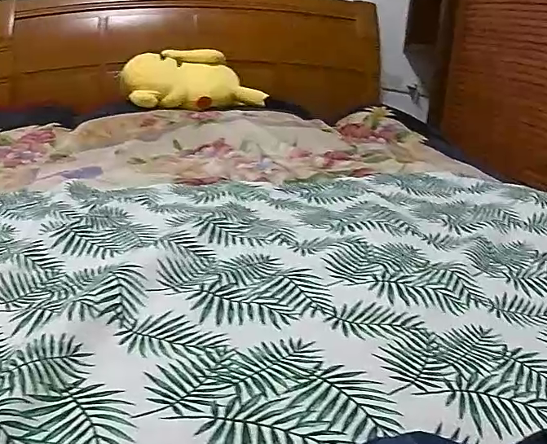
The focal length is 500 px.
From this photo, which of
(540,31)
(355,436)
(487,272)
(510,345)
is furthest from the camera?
(540,31)

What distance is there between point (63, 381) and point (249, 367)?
0.16 meters

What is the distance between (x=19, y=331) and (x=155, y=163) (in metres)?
0.80

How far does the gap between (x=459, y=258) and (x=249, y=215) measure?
331mm

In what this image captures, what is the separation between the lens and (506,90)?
137.2cm

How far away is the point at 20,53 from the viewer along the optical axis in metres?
1.55

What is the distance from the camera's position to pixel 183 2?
5.593ft

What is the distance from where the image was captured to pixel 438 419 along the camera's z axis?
0.36m

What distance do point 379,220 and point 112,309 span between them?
1.437ft

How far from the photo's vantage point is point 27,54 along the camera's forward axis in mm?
1559

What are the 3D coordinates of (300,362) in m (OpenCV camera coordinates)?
(0.023, 0.122, 0.423)

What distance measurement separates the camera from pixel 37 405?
1.099 feet

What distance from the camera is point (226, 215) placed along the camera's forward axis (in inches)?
30.56

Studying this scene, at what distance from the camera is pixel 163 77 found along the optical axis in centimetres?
151.9

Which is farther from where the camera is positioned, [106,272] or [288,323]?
[106,272]

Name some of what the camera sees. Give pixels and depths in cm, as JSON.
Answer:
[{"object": "white palm-leaf bedspread", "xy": [186, 313], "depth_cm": 49.1}, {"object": "yellow plush toy", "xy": [190, 81], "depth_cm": 155.5}]

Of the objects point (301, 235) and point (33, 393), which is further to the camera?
point (301, 235)

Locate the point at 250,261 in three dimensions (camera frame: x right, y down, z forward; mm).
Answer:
(-28, 48, 624)
